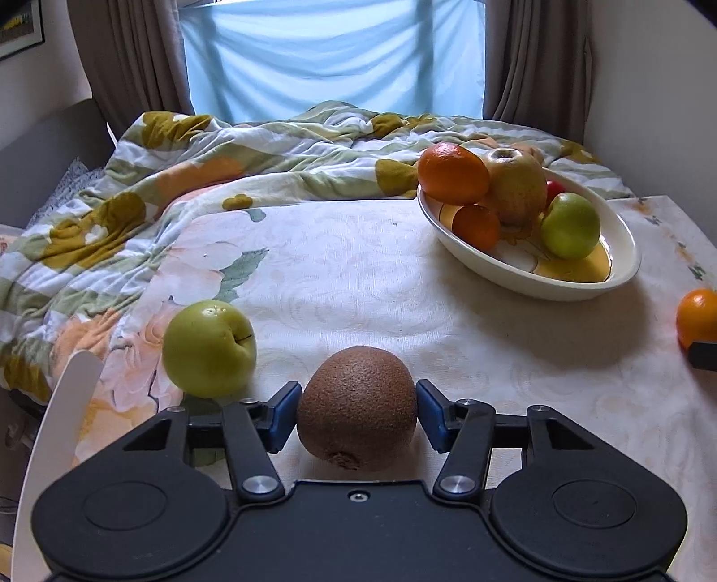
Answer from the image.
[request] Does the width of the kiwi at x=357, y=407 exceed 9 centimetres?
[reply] no
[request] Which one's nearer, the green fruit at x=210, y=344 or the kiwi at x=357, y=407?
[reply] the kiwi
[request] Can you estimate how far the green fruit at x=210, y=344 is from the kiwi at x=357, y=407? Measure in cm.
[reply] 8.1 centimetres
